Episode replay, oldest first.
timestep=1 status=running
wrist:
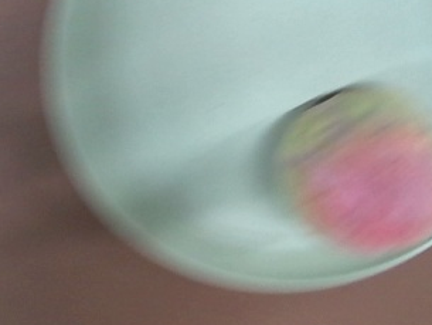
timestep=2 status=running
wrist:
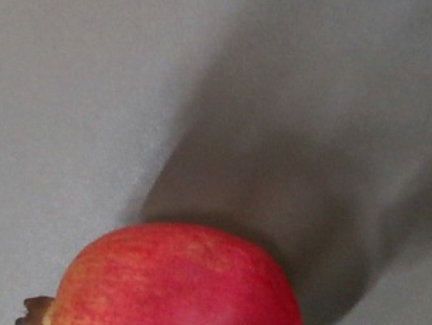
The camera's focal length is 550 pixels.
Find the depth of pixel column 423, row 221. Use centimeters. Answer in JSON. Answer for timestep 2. {"estimate_cm": 17.2}
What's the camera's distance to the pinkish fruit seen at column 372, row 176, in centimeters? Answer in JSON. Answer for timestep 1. {"estimate_cm": 23.5}
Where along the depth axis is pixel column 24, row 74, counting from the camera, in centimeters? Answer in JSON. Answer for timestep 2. {"estimate_cm": 19.5}
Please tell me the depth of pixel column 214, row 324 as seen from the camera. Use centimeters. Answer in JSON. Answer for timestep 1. {"estimate_cm": 33.6}
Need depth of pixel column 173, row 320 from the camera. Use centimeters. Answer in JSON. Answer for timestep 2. {"estimate_cm": 14.0}
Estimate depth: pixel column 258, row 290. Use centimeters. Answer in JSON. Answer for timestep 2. {"estimate_cm": 15.1}
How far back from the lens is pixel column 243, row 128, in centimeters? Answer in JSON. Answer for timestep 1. {"estimate_cm": 27.5}
